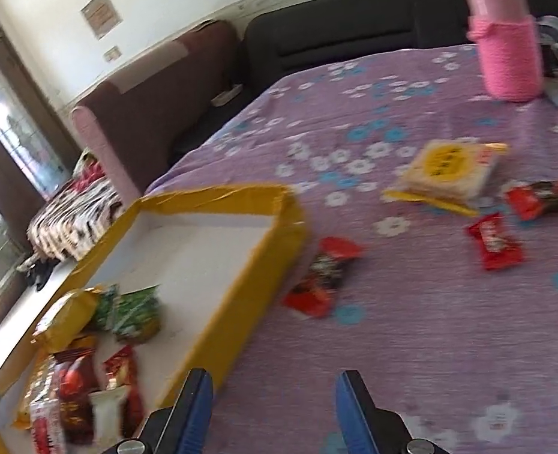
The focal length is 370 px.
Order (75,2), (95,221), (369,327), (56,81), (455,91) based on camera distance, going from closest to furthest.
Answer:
(369,327)
(455,91)
(95,221)
(75,2)
(56,81)

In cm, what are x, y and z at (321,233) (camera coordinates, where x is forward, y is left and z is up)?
(31.1, -3.6, -0.5)

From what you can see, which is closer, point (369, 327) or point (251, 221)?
point (369, 327)

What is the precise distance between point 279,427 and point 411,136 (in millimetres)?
305

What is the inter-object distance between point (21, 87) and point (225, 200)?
340.8 centimetres

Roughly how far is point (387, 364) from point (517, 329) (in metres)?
0.082

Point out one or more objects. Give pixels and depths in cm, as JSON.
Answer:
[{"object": "purple cloth", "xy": [450, 361], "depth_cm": 18.0}]

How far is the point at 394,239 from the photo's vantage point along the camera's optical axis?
0.272 metres

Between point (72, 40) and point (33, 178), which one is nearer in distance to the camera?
point (72, 40)

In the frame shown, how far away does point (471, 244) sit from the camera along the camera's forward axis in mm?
237

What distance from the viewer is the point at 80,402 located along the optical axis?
21.7 cm

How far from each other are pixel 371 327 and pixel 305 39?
1573 millimetres

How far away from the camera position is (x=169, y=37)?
2051 millimetres

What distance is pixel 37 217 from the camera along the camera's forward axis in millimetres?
2452

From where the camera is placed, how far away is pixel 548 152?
10.69 inches

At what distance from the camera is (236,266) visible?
317mm

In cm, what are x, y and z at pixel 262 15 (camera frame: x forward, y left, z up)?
(161.8, 7.4, 105.4)

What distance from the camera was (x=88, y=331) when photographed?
30.4 cm
